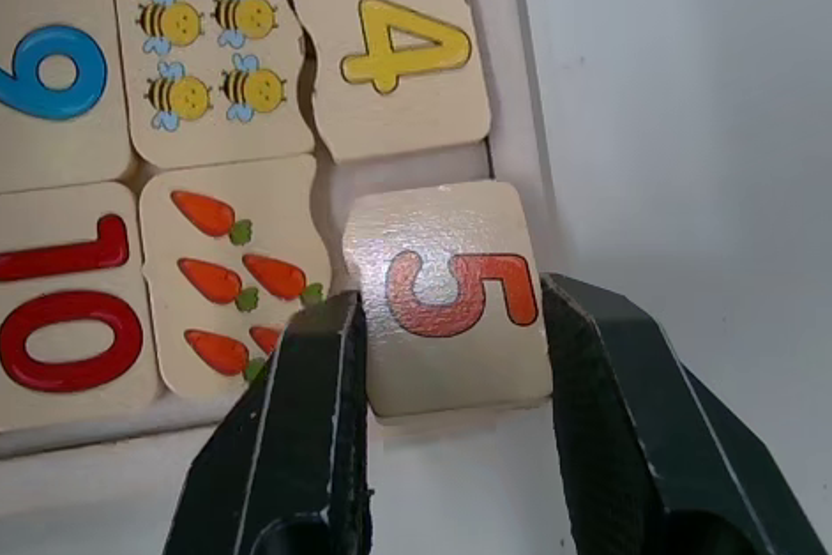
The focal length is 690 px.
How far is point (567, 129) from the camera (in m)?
0.117
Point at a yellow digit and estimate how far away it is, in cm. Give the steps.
Position in the image: (447, 46)
Edge pixels: (396, 86), (420, 14)
Size in the image = √((420 − 396)² + (86 − 14)²) = 76 px
Physical size ≈ 1.2 cm
Distance from the camera = focal length × physical size ÷ size in the image = 690 × 1.2 ÷ 76 = 10.9 cm
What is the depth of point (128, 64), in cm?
10.8
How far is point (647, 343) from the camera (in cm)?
7.7
